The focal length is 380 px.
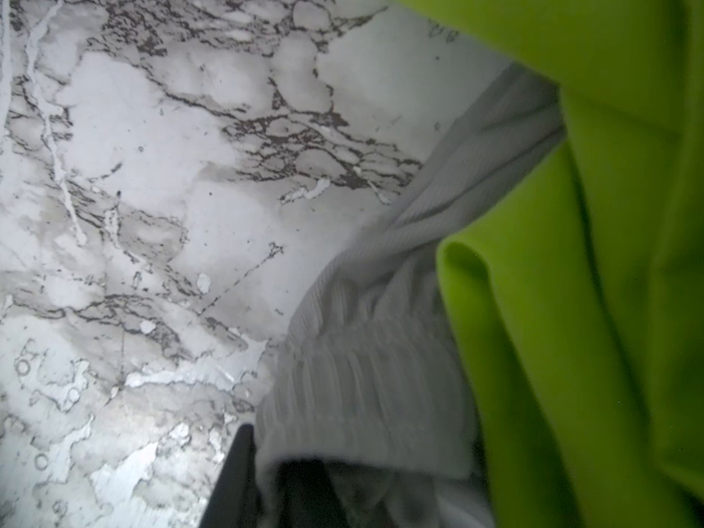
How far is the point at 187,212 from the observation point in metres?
0.11

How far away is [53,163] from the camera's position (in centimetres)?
10.8

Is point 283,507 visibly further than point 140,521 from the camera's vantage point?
No

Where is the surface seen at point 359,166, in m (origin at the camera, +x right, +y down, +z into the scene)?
(0.001, -0.028, 0.115)

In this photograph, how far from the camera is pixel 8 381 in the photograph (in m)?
0.11

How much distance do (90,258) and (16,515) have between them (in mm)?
87

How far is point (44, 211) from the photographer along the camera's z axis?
0.357 feet

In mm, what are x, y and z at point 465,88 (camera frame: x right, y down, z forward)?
(32, -48, 116)

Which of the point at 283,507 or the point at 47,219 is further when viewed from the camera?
the point at 47,219

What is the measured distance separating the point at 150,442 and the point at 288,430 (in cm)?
6.5

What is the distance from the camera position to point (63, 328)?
112 mm

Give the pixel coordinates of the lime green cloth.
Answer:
(624, 257)

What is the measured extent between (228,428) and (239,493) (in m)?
0.05

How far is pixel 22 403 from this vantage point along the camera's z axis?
0.11 metres

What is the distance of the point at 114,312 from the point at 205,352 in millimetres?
33

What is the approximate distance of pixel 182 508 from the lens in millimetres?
118

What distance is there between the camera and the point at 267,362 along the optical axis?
0.12 metres
